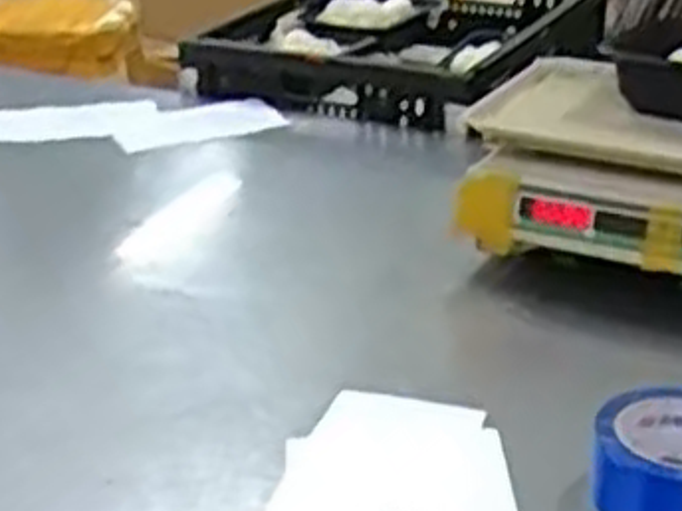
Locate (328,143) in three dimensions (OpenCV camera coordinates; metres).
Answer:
(-0.015, -0.132, 1.468)

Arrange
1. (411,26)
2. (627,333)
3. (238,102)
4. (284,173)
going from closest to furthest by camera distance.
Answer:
(627,333) → (284,173) → (238,102) → (411,26)

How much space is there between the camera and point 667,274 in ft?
3.364

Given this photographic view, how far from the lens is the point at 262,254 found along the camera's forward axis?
1176 millimetres

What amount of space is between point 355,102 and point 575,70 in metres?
0.355

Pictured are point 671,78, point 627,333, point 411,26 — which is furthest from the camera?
point 411,26

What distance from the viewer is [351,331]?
1054mm

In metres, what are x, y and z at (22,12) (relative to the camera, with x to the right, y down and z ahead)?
(-0.597, -0.456, 2.323)

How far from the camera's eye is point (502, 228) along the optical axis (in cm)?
108.3

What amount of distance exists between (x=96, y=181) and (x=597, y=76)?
1.802 feet

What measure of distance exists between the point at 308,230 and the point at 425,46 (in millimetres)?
627

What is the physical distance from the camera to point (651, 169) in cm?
105.6

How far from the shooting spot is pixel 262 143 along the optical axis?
144.1 centimetres

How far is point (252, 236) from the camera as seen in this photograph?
1.208 m

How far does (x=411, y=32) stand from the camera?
179.4 cm

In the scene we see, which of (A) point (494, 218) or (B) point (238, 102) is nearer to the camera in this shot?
(A) point (494, 218)

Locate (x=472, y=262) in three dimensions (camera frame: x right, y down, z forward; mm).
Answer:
(124, 7, 1172)

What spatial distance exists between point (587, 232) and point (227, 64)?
2.213 ft

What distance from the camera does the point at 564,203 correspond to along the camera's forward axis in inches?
41.51

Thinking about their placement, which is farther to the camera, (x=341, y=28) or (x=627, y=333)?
(x=341, y=28)

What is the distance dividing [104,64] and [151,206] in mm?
1259

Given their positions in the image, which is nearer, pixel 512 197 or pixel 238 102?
pixel 512 197

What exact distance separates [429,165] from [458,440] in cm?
60.1
